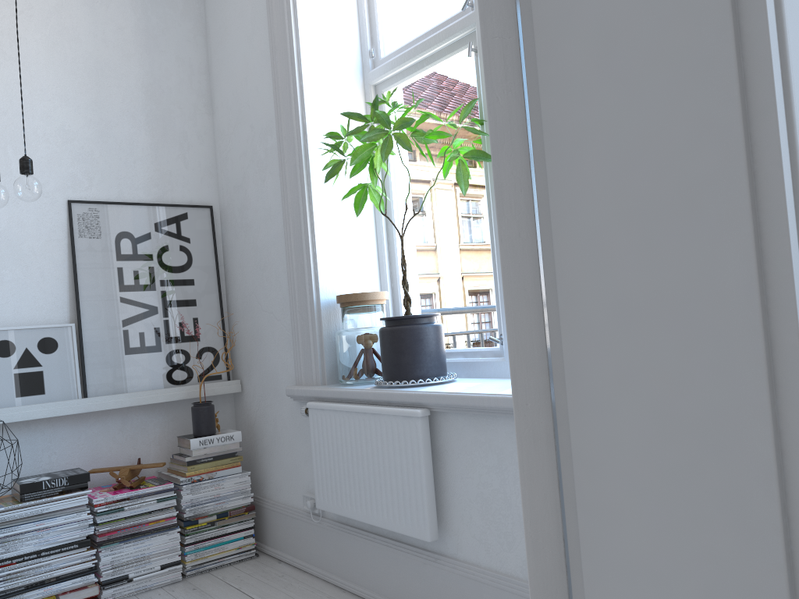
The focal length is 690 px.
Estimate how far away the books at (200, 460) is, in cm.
302.3
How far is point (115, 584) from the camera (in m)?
2.647
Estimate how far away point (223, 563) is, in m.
2.981
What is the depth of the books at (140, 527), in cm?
278.8
